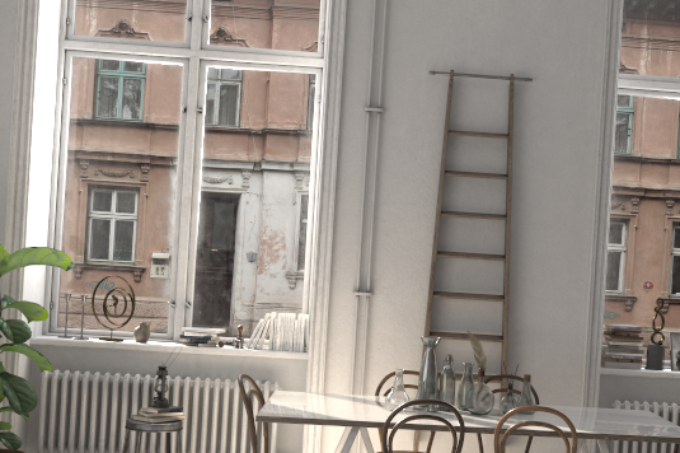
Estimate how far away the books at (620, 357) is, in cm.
758.0
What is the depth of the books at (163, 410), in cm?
685.8
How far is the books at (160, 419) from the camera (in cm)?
685.4
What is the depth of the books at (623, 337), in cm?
759.2
